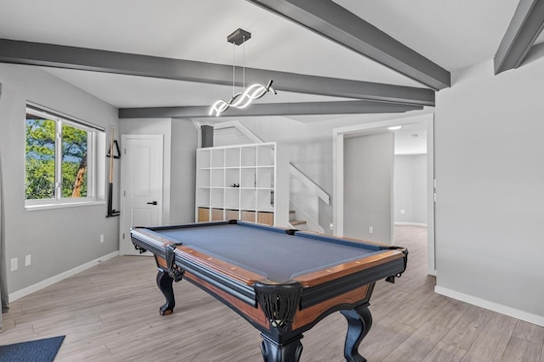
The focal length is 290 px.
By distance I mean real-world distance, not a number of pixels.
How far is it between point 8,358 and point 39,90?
8.84 feet

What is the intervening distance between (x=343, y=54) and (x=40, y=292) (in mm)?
4069

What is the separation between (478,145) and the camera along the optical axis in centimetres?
287

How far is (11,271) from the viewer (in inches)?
118

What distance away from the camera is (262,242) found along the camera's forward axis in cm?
239

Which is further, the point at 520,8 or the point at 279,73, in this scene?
the point at 279,73

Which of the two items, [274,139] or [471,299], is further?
[274,139]

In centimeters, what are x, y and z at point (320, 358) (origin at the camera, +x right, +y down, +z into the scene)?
(34, 125, 201)

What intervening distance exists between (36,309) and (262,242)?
7.64 ft

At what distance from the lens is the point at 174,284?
3508 millimetres

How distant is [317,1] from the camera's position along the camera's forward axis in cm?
181

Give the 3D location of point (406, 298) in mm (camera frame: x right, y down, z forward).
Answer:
(1468, 1280, 3073)

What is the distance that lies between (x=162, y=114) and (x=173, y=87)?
1186mm

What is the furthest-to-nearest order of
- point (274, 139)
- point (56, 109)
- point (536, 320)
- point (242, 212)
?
point (274, 139), point (242, 212), point (56, 109), point (536, 320)

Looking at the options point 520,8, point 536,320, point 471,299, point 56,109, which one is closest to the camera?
point 520,8

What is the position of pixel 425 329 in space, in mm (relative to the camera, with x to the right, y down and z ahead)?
(1302, 1254, 2376)

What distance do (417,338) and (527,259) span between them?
132cm

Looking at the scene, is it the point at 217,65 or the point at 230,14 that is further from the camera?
the point at 217,65

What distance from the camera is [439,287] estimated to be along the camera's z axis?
3.19 metres

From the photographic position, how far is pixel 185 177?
208 inches

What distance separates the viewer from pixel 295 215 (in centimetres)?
569

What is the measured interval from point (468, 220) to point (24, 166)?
15.6ft

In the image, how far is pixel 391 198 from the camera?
17.2 feet
